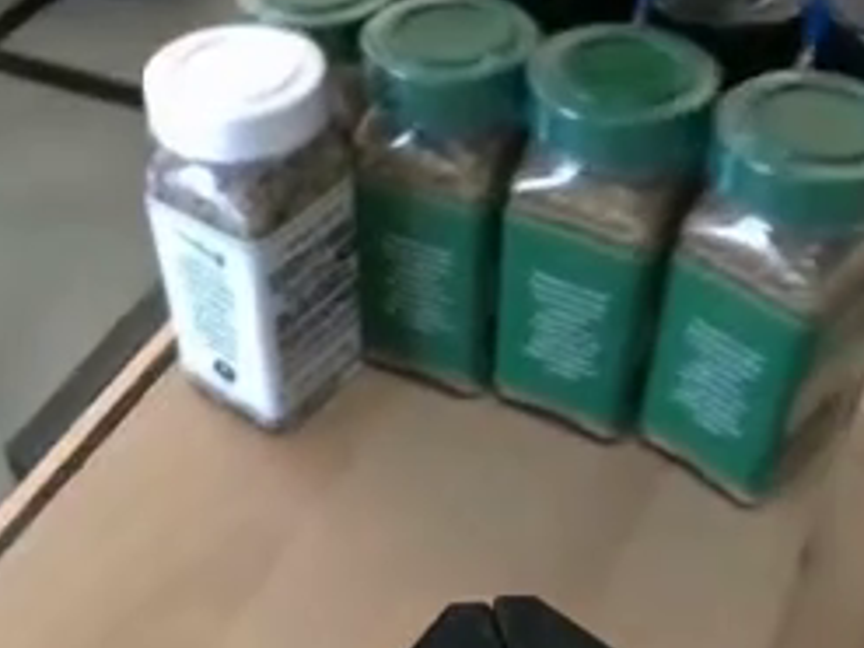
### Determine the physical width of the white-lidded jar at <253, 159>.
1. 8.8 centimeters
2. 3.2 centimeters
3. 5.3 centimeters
3. 5.3 centimeters

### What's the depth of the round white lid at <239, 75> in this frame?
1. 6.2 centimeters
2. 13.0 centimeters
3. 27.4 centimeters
3. 27.4 centimeters

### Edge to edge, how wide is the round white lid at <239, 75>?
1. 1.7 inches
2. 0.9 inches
1. 1.7 inches

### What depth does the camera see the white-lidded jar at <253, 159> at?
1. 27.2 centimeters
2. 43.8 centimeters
1. 27.2 centimeters

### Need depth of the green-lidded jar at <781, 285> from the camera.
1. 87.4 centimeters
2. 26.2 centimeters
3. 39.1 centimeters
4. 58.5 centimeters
2. 26.2 centimeters

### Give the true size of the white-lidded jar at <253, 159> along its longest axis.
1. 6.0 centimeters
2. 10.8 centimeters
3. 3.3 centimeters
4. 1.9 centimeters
2. 10.8 centimeters

